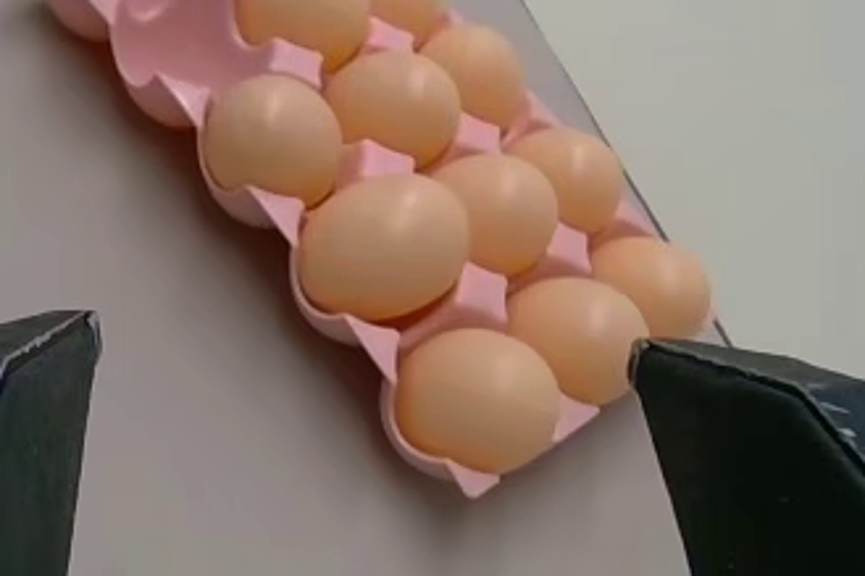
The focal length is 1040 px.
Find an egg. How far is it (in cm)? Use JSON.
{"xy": [477, 401], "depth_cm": 25.5}
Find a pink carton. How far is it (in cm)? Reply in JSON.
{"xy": [161, 11], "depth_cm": 32.3}
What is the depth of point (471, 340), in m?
0.266
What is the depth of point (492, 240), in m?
0.297
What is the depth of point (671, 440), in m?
0.097
